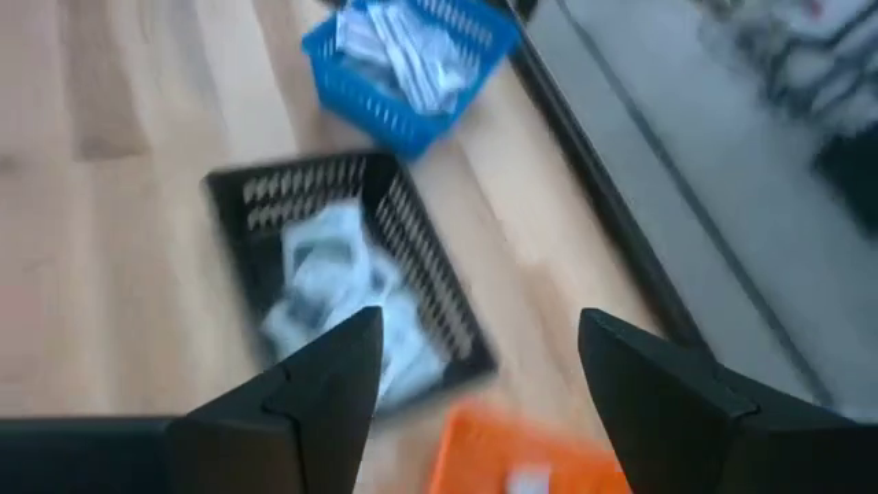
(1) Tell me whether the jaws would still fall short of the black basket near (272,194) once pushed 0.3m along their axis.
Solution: No.
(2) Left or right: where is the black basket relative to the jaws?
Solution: Left for the black basket.
